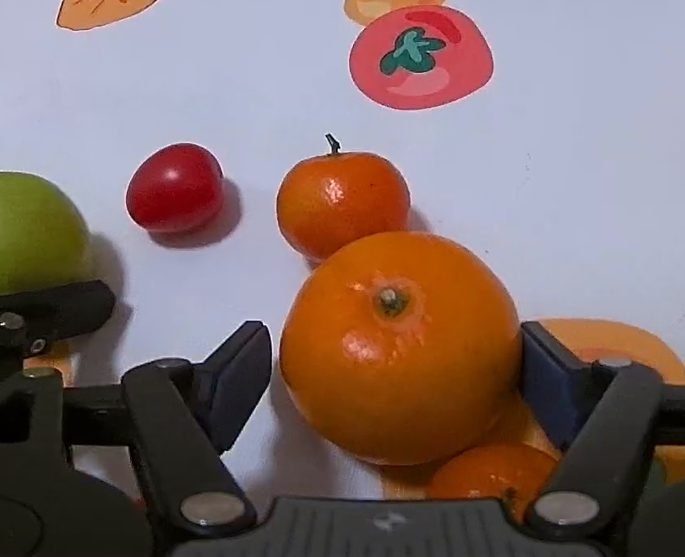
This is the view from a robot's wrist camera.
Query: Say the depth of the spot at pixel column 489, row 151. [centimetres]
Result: I'd estimate 20.0cm.
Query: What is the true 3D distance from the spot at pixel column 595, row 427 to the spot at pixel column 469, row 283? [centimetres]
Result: It's about 5.1cm.
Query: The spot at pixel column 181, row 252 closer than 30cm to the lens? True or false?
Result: True.
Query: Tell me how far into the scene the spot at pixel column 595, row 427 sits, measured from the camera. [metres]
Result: That's 0.076m.
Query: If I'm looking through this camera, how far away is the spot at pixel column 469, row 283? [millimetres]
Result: Approximately 123mm.
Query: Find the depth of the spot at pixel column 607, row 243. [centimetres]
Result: Roughly 17.5cm from the viewpoint.
